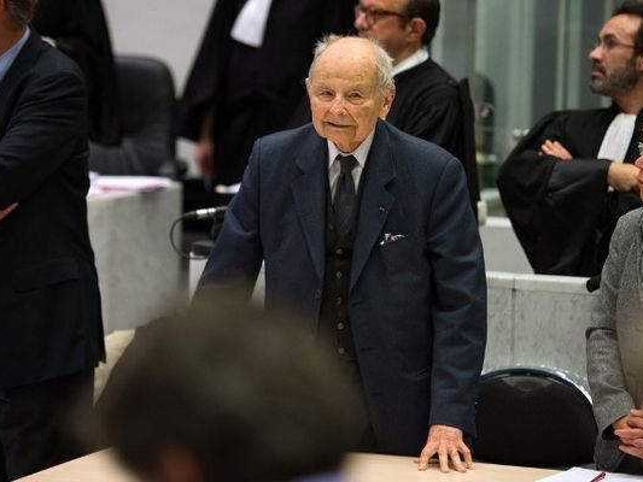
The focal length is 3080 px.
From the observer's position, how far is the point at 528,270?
12.7m

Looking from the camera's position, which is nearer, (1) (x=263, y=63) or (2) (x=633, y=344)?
(2) (x=633, y=344)

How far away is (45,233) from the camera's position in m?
9.01

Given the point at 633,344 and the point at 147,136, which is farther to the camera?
the point at 147,136

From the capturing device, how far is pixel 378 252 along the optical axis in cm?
765

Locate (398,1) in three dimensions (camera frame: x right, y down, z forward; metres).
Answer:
(0.26, -0.82, 10.56)

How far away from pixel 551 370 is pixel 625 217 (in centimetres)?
149

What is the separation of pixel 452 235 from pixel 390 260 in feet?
0.55

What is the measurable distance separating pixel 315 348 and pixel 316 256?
192 inches

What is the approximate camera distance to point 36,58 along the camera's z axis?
8.94 metres

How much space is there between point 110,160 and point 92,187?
8.57 feet

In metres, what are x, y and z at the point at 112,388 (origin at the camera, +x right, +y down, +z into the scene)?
(-0.19, 0.14, 2.85)

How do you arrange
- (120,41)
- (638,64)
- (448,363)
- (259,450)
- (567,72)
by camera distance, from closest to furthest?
(259,450) → (448,363) → (638,64) → (567,72) → (120,41)

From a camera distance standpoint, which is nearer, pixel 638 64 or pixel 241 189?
pixel 241 189

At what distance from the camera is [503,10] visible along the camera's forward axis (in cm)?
1359

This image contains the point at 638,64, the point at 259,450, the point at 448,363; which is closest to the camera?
the point at 259,450

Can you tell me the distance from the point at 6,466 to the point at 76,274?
2.05ft

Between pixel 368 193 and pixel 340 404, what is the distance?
5013mm

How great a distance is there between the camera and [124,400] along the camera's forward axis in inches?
107

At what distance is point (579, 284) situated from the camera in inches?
388

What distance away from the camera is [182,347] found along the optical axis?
8.86 feet

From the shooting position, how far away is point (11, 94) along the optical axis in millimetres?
8840

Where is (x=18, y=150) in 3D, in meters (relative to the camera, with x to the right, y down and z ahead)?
(-0.85, -0.26, 8.63)
